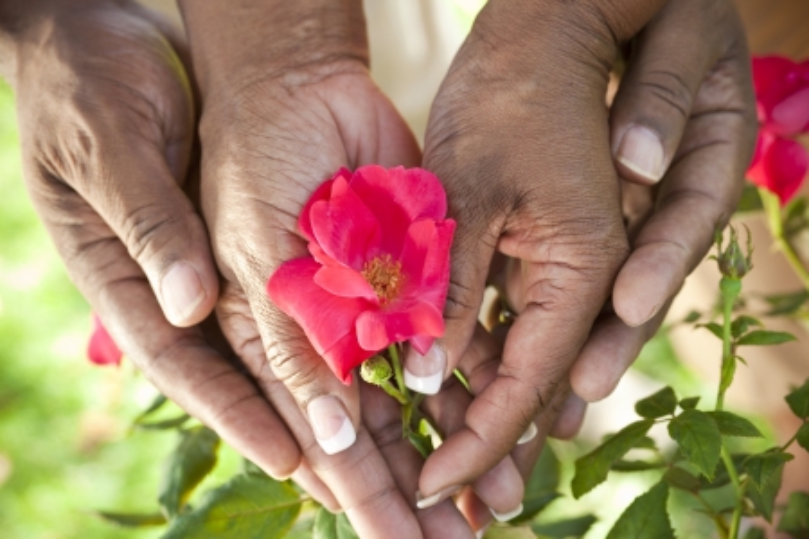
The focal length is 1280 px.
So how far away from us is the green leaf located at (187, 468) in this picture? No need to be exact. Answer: 0.36 m
